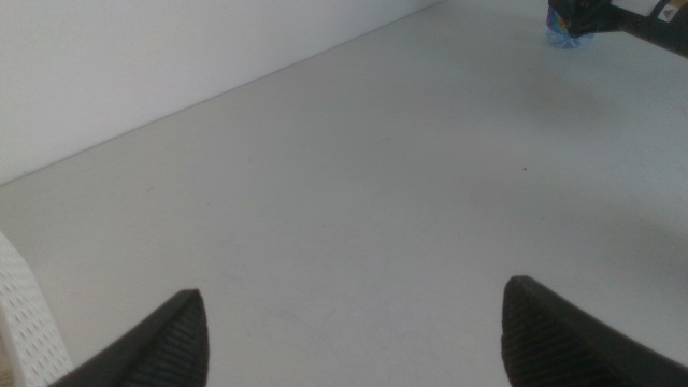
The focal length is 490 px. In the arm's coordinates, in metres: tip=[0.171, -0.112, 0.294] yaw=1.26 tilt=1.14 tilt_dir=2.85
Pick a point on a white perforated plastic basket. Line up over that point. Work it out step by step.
White perforated plastic basket: at (34, 345)
Going straight down, the gripper lands: below the image
Offset right in the image ≈ -0.245 m
Offset up in the image ≈ 0.116 m
Image right, in the arm's axes = (cos(yaw), sin(yaw)) = (cos(1.26), sin(1.26)) = (0.306, 0.952)
Image up, in the arm's axes = (-sin(yaw), cos(yaw)) = (-0.952, 0.306)
Move = offset right * image right + offset up * image up = -0.245 * (0.306, 0.952) + 0.116 * (-0.952, 0.306) = (-0.185, -0.198) m
Goal = tip + move = (0.171, -0.112) + (-0.185, -0.198) = (-0.014, -0.310) m
Distance to move = sqrt((-0.185)^2 + (-0.198)^2) = 0.271 m
Lined up before moving (within 0.02 m)? 0.271 >= 0.02, so no
